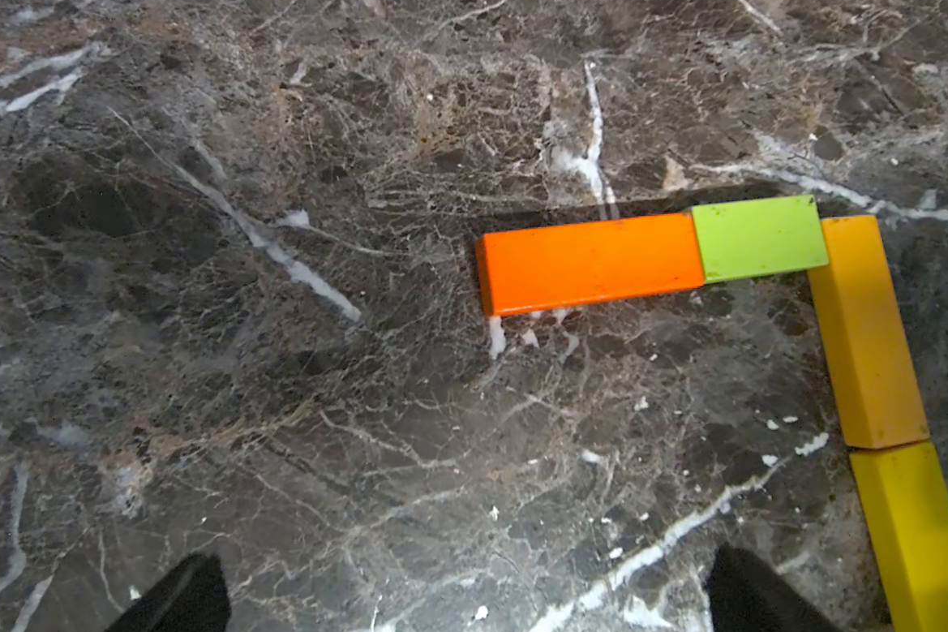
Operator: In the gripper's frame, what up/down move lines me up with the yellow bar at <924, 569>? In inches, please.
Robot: 4.3 in down
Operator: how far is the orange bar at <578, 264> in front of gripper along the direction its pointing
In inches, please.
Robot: 4.9 in
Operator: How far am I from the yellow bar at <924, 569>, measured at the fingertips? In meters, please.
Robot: 0.226 m
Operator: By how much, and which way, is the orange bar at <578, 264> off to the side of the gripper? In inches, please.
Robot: 1.8 in to the right
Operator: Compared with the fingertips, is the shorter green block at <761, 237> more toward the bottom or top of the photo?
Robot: top
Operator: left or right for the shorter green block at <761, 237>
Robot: right
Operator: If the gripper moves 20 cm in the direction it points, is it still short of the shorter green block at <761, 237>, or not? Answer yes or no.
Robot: no
